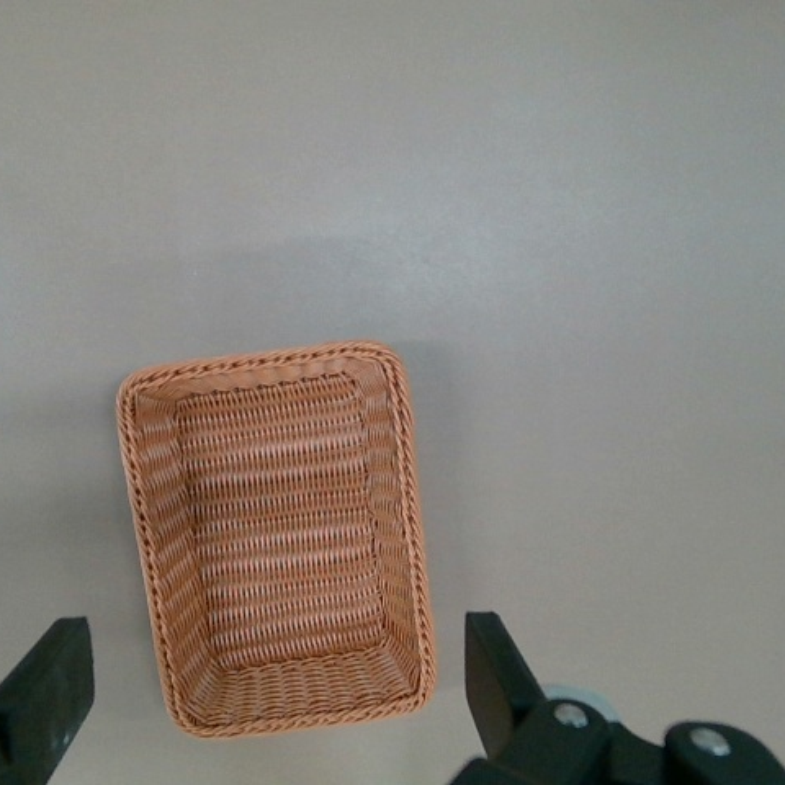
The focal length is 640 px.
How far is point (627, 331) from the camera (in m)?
0.577
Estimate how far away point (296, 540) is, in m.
0.592
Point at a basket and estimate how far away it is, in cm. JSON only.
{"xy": [272, 462], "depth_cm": 58.6}
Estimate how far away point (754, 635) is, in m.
0.611
